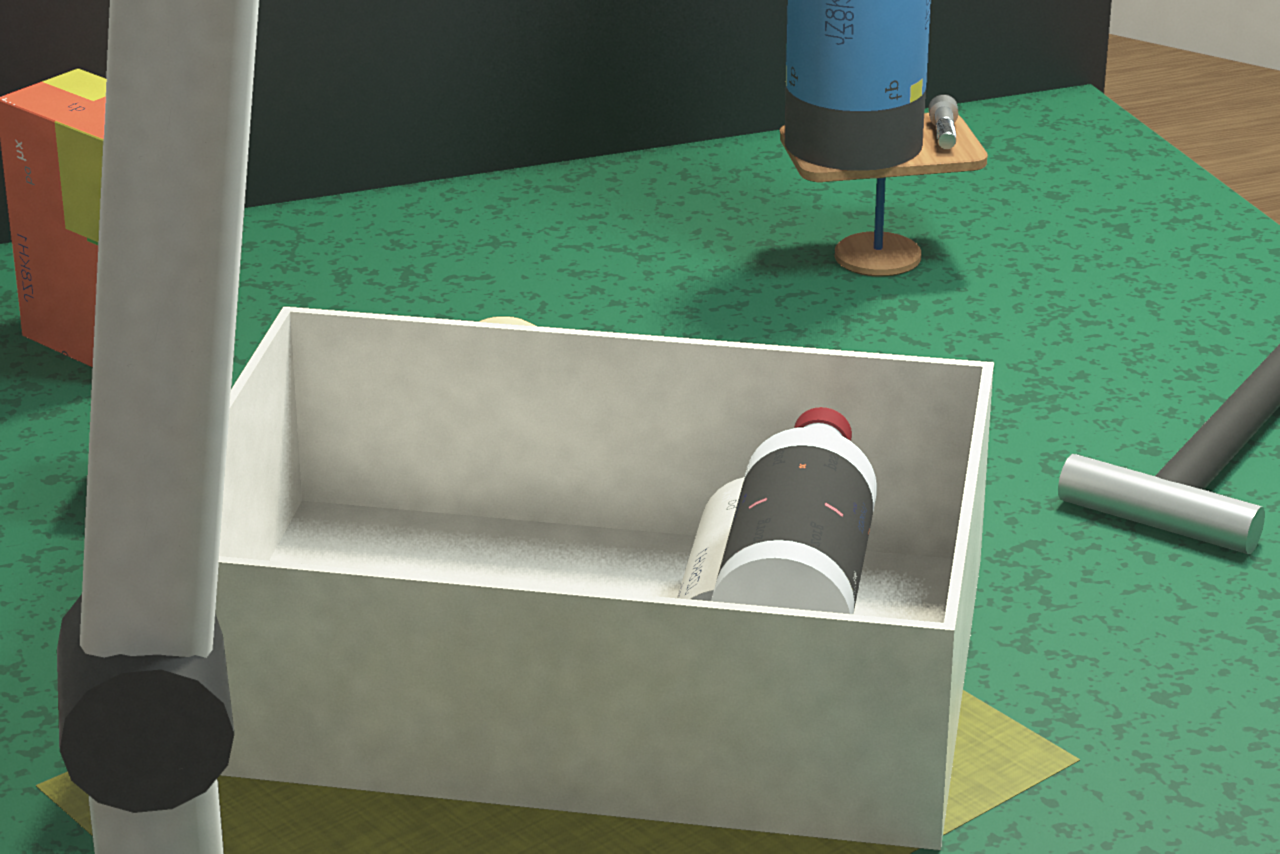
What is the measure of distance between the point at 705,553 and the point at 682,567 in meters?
0.10

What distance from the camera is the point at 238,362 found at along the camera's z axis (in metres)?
1.78

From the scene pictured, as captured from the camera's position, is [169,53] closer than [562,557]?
Yes

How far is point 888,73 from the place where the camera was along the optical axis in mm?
1798

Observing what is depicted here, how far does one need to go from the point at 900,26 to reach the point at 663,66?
0.954 feet

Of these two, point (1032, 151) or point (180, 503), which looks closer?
point (180, 503)

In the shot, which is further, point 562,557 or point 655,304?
point 655,304

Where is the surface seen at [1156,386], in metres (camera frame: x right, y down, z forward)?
(0.309, -0.024, 1.752)

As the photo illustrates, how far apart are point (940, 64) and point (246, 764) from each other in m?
0.93

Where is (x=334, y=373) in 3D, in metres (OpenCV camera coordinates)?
(-0.165, -0.029, 1.582)

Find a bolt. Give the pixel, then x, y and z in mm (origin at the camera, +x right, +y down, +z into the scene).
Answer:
(944,119), at (193, -195, 1859)

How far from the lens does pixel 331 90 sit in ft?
6.43

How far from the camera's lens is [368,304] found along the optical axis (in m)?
1.85

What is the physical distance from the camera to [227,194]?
1.01 meters

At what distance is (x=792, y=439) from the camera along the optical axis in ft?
4.69

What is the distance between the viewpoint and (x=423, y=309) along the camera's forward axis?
1.84 metres

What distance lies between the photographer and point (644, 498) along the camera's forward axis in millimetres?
1586

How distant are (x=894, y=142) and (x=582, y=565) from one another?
40.7 cm
